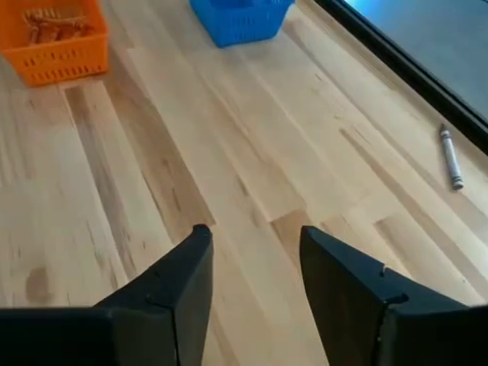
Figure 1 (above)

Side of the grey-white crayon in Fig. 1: right.
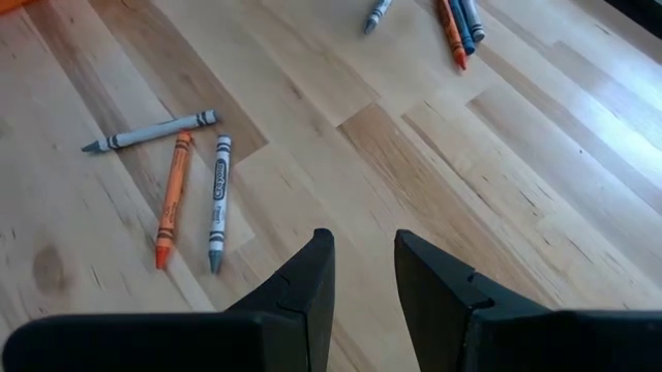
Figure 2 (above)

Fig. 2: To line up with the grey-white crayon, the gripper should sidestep left.
